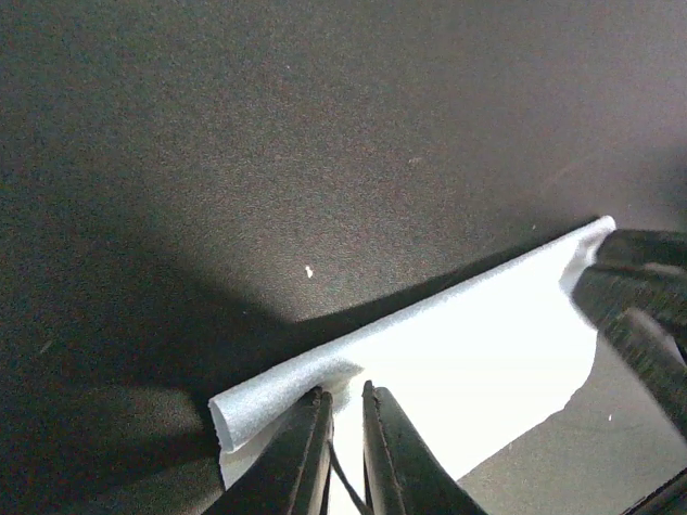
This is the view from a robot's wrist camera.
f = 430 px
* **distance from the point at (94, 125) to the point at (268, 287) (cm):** 4.1
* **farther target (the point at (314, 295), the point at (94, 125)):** point at (314, 295)
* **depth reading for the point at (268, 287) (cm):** 8.7
